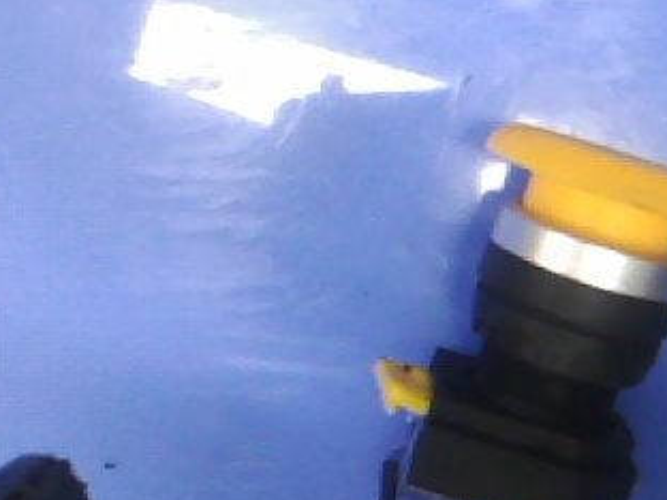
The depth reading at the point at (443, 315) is 18 cm.
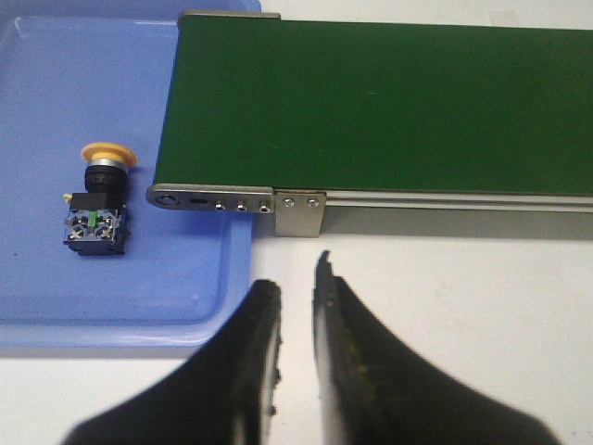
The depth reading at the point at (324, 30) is 35 cm.
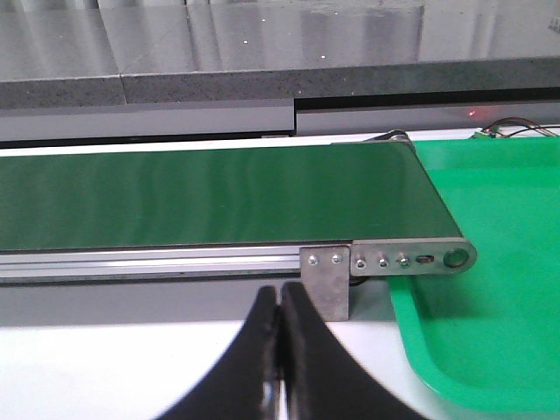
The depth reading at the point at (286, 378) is 9 cm.
